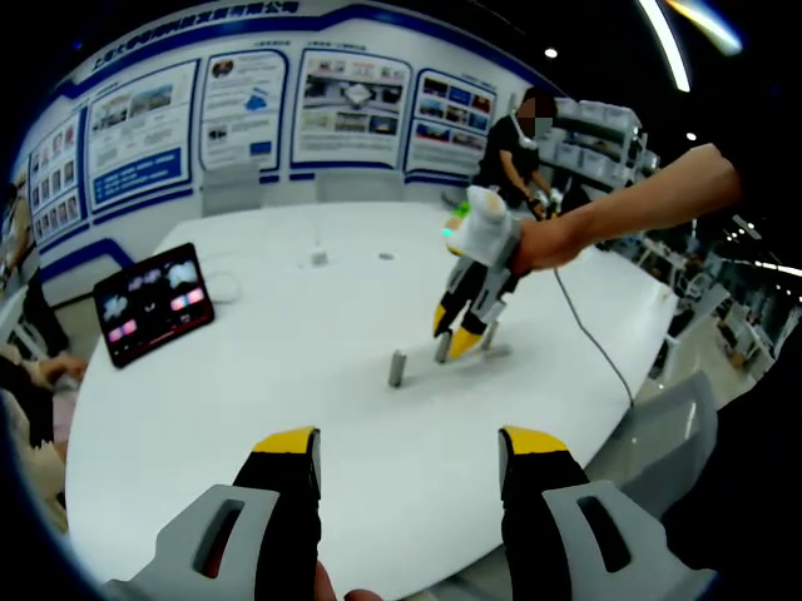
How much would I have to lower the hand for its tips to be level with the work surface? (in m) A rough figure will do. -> 0.16 m
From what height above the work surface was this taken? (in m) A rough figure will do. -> 0.27 m
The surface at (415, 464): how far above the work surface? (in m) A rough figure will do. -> 0.00 m
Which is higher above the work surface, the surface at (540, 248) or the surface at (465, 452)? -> the surface at (540, 248)
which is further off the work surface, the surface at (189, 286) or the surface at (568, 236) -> the surface at (568, 236)
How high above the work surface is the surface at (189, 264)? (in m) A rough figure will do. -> 0.09 m
